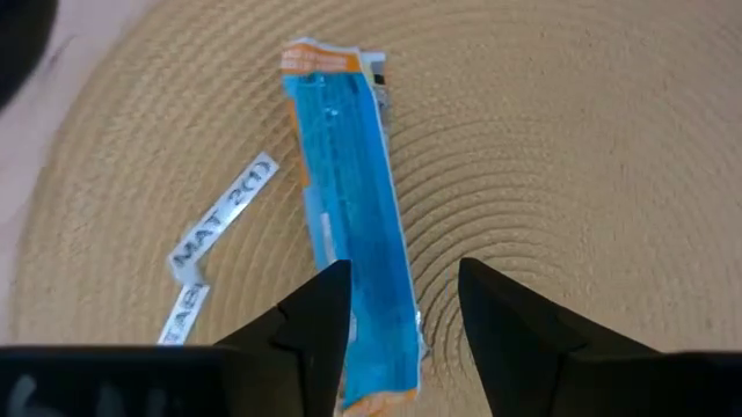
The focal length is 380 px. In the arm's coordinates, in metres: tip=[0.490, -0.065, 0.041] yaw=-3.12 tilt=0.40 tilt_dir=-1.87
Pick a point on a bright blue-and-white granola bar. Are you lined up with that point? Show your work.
Bright blue-and-white granola bar: pixel (349, 174)
Spot straight below the gripper: (397, 271)
Gap right in the picture: about -0.016 m
Gap up in the picture: about 0.032 m
Picture right, in the arm's axes = (cos(yaw), sin(yaw)) = (cos(-3.12), sin(-3.12)) = (-1.000, -0.022)
Picture up, in the arm's axes = (-sin(yaw), cos(yaw)) = (0.022, -1.000)
Move = gap right * picture right + gap up * picture up = -0.016 * (-1.000, -0.022) + 0.032 * (0.022, -1.000) = (0.017, -0.032) m
Target = tip + move = (0.490, -0.065) + (0.017, -0.032) = (0.507, -0.097) m
Distance to move = sqrt(0.017^2 + (-0.032)^2) = 0.036 m
Lined up (within 0.02 m)? 0.036 >= 0.02, so no
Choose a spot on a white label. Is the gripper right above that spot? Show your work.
White label: pixel (226, 214)
Spot straight below the gripper: (397, 271)
Gap right in the picture: about -0.062 m
Gap up in the picture: about 0.019 m
Picture right, in the arm's axes = (cos(yaw), sin(yaw)) = (cos(-3.12), sin(-3.12)) = (-1.000, -0.022)
Picture up, in the arm's axes = (-sin(yaw), cos(yaw)) = (0.022, -1.000)
Move = gap right * picture right + gap up * picture up = -0.062 * (-1.000, -0.022) + 0.019 * (0.022, -1.000) = (0.062, -0.018) m
Target = tip + move = (0.490, -0.065) + (0.062, -0.018) = (0.552, -0.083) m
Distance to move = sqrt(0.062^2 + (-0.018)^2) = 0.065 m
Lined up (within 0.02 m)? 0.065 >= 0.02, so no
